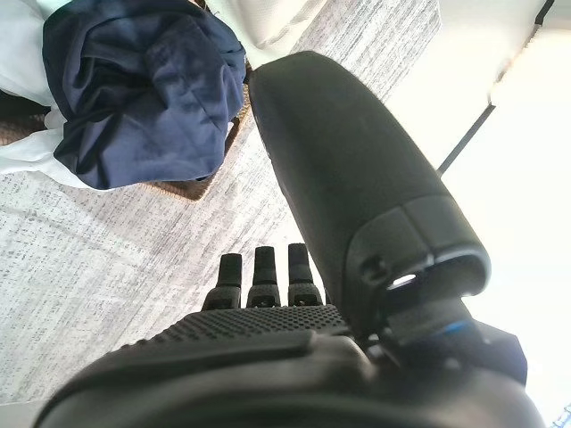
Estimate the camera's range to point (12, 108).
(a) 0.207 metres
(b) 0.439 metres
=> b
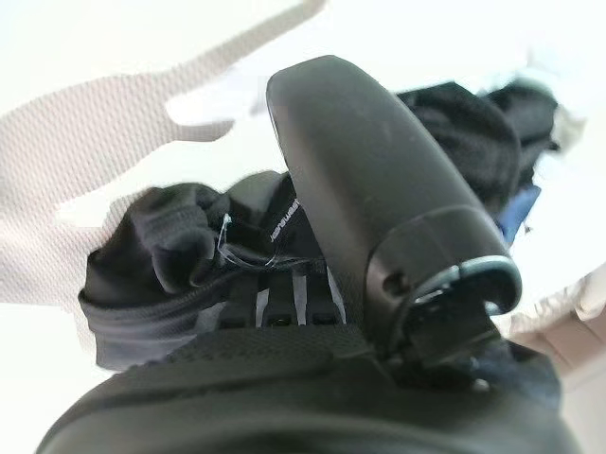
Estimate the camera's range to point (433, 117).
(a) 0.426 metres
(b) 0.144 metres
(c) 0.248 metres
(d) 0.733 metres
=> b
